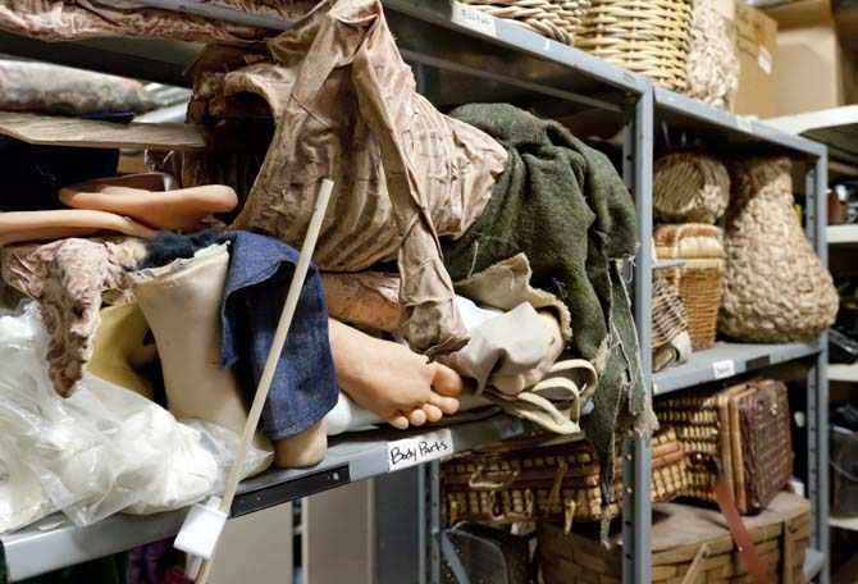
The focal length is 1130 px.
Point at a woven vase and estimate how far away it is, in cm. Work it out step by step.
Pixel: (771, 261)
Edge pixels: (754, 159), (784, 342)
Size in the image = sqrt((784 - 754)^2 + (342 - 159)^2) = 185 px
True size ≈ 42.8 cm
Distance from the camera = focal length * true size / size in the image = 1130 * 42.8 / 185 = 261.4 cm
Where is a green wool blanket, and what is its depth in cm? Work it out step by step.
Pixel: (565, 254)
Edge pixels: (507, 104), (611, 500)
Size in the image = sqrt((611 - 507)^2 + (500 - 104)^2) = 409 px
True size ≈ 60.1 cm
Distance from the camera = focal length * true size / size in the image = 1130 * 60.1 / 409 = 166.0 cm
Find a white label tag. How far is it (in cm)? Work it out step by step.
Pixel: (419, 450)
Edge pixels: (387, 459), (452, 438)
Size in the image = sqrt((452 - 387)^2 + (459 - 438)^2) = 68 px
True size ≈ 8.9 cm
Distance from the camera = focal length * true size / size in the image = 1130 * 8.9 / 68 = 147.9 cm
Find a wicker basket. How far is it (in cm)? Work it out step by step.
Pixel: (550, 483)
Edge pixels: (442, 496), (683, 468)
Size in the image = sqrt((683 - 442)^2 + (496 - 468)^2) = 243 px
True size ≈ 43.8 cm
Distance from the camera = focal length * true size / size in the image = 1130 * 43.8 / 243 = 203.7 cm
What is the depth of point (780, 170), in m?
2.635
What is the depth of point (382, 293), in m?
1.466
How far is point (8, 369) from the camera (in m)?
1.193
